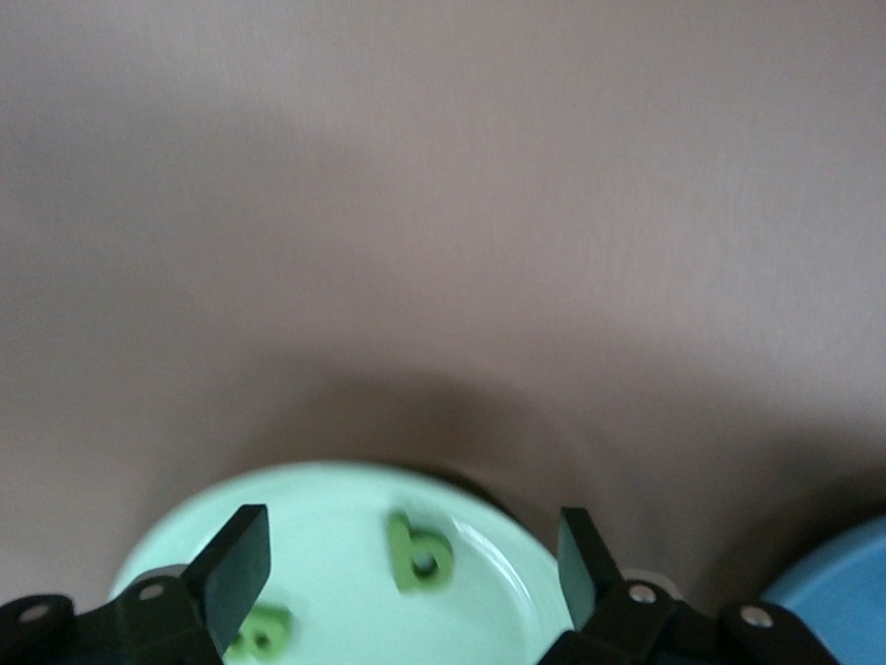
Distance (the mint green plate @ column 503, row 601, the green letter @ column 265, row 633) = 10.3 centimeters.
